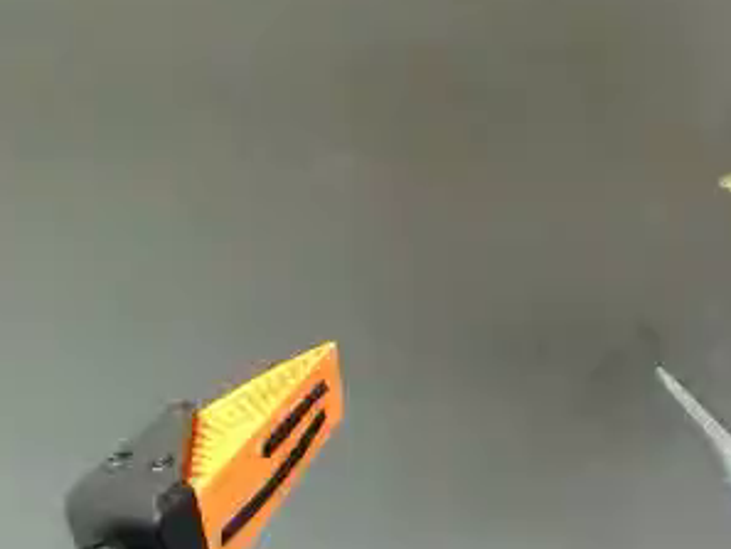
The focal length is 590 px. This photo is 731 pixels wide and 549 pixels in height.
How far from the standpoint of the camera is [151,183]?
0.24 meters

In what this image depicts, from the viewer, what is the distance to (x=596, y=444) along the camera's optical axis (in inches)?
9.74

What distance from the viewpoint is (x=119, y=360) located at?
0.942ft

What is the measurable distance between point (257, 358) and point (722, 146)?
0.20 metres

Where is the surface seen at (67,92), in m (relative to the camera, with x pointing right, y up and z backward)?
(-0.094, 0.061, -0.228)

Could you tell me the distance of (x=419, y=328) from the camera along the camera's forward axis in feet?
0.79

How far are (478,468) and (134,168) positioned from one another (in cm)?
18.4

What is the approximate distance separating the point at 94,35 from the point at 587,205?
0.17m

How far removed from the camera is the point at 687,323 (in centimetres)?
20.5

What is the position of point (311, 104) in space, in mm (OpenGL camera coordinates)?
(-17, 56, -204)

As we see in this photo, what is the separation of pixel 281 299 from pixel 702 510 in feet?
0.69

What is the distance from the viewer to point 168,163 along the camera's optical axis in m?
0.23

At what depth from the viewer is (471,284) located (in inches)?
8.74

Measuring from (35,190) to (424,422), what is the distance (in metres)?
0.17

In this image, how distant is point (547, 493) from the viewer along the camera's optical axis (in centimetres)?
27.0

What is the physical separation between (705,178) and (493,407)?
5.15 inches

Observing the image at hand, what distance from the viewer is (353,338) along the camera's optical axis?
0.25m

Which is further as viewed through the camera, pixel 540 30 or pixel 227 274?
pixel 227 274

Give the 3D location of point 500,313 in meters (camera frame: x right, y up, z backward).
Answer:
(0.051, -0.016, -0.226)

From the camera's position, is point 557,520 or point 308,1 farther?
point 557,520
